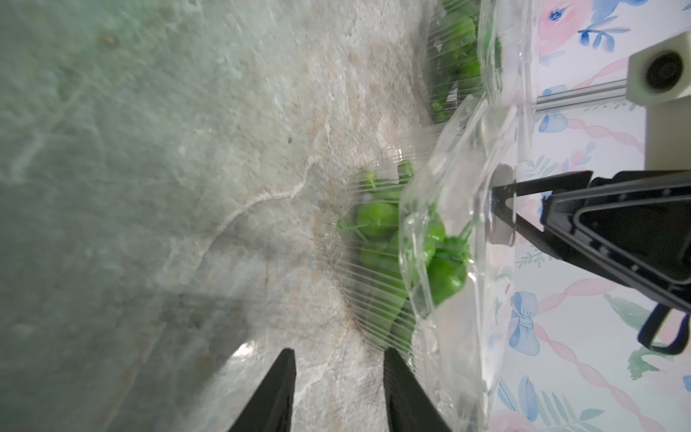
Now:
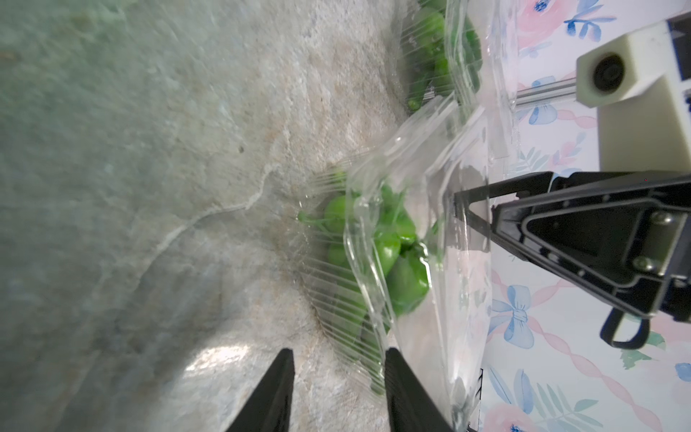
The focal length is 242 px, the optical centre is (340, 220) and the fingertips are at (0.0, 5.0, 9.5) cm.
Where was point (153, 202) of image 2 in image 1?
[216, 185]
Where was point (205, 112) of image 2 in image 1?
[262, 103]
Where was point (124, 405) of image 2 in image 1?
[184, 377]
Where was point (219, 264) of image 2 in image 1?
[267, 249]
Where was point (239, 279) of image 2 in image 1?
[282, 265]
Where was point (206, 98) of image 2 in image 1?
[263, 89]
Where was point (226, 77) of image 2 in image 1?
[280, 70]
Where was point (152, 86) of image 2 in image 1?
[220, 75]
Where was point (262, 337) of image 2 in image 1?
[299, 323]
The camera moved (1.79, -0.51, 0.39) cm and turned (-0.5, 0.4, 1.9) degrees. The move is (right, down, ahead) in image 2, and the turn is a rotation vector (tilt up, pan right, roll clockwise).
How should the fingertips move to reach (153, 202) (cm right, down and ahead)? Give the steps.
In image 1: (216, 185)
Lens distortion: small
Without the rotation = (216, 185) rotated by (0.5, -0.4, -1.9) degrees = (213, 187)
Shift in x = 213 - 153 = 60 px
Pixels from centre = 213 - 340 = -127 px
Depth = (focal length × move right - pixels from centre × move ahead) / shift = (242 × 1.79 - (-127) × 0.39) / 60 = (433.18 - (-49.53)) / 60 = 482.71 / 60 = 8.0 cm
Right of the camera = (x - centre x) × depth / focal length = (153 - 340) × 8.0 / 242 = -6.2 cm
Down from the camera = (y - centre y) × depth / focal length = (202 - 220) × 8.0 / 242 = -0.6 cm
From the fingertips = (right, down, depth) - fingertips = (-6.2, -0.6, 8.0) - (0.0, 5.0, 9.5) = (-6.2, -5.6, -1.5) cm
Between the fingers? no
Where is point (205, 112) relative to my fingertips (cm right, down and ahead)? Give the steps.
In image 1: (262, 103)
Lens distortion: small
Without the rotation = (262, 103) rotated by (0.5, -0.4, -1.9) degrees = (256, 103)
Shift in x = 256 - 205 = 51 px
Pixels from centre = 256 - 340 = -84 px
Depth = (focal length × move right - pixels from centre × move ahead) / shift = (242 × 1.79 - (-84) × 0.39) / 51 = (433.18 - (-32.76)) / 51 = 465.94 / 51 = 9.1 cm
Right of the camera ≈ -5.1 cm
Down from the camera ≈ -3.8 cm
From the fingertips = (right, down, depth) - fingertips = (-5.1, -3.8, 9.1) - (0.0, 5.0, 9.5) = (-5.1, -8.8, -0.4) cm
Between the fingers? no
